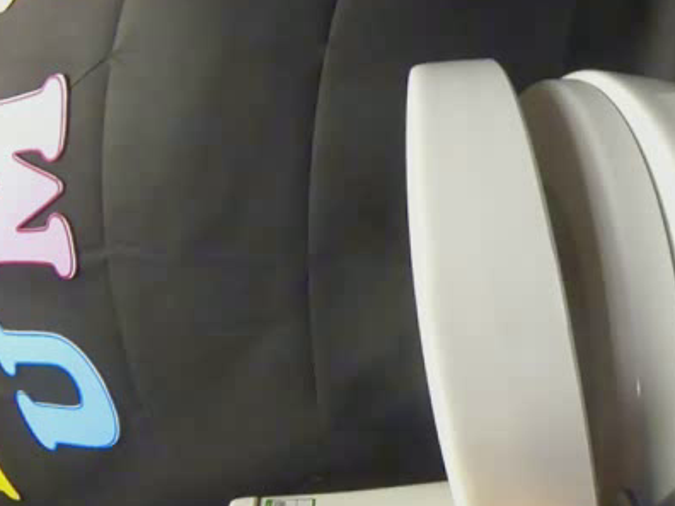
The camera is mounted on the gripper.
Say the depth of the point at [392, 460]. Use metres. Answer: 1.092
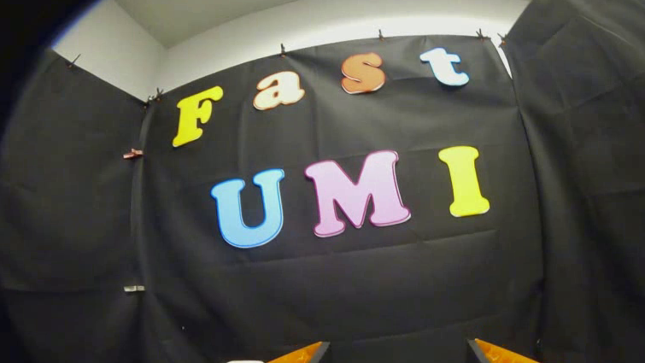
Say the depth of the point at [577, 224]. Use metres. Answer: 0.712
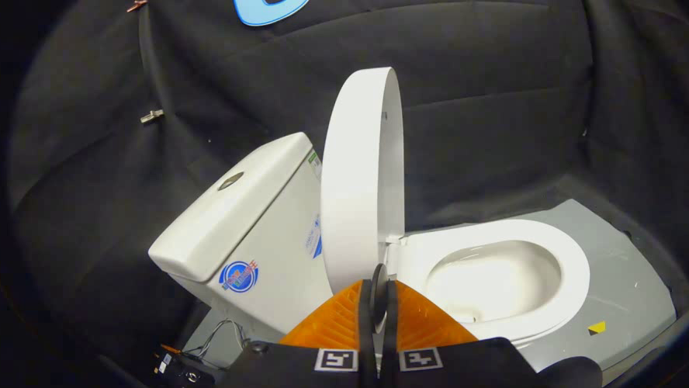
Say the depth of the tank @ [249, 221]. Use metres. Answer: 0.316
